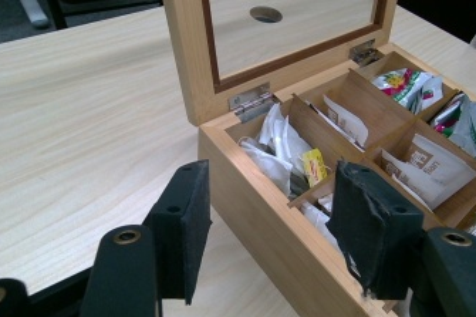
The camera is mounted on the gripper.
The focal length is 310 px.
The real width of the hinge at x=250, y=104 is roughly 1.8 cm.
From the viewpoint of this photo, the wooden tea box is 23.6 cm away.
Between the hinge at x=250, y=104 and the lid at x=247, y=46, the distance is 4.0 cm.
